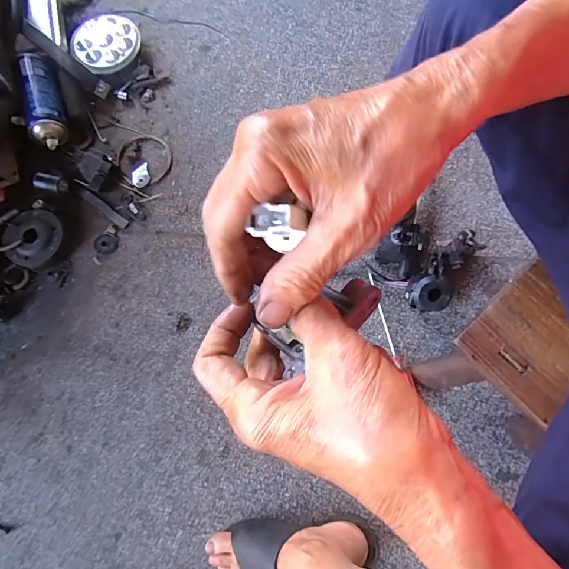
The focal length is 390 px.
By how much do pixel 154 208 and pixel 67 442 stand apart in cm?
41.5

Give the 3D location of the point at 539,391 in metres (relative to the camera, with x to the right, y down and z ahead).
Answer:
(0.284, 0.120, 0.432)

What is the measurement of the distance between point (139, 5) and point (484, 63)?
90.1 centimetres

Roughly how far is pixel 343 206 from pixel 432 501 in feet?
0.37

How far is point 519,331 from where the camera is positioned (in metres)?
0.45

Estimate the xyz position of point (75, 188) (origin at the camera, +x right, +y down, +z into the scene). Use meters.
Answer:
(-0.379, -0.174, 0.701)

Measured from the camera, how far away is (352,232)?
15.2 cm

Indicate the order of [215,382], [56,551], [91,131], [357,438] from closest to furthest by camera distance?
[357,438] < [215,382] < [56,551] < [91,131]

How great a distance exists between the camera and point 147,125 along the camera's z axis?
740 millimetres

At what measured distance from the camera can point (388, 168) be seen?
14.6 cm

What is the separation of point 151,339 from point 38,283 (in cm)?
23.0

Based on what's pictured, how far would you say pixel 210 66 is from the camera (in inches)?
30.18

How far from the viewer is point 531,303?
45.4cm

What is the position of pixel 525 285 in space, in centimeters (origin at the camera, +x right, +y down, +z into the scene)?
(28.4, 0.2, 45.8)

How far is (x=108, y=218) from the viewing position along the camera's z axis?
0.70 m

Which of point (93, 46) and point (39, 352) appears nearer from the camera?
point (39, 352)

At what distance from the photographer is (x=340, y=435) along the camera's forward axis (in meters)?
0.15

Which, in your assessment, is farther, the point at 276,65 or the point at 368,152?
the point at 276,65

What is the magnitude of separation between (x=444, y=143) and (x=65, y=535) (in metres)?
0.74

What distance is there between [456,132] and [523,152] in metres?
0.20

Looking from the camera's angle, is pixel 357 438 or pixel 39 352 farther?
pixel 39 352

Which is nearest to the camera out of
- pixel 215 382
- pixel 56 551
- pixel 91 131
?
pixel 215 382

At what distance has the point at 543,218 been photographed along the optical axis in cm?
33.9
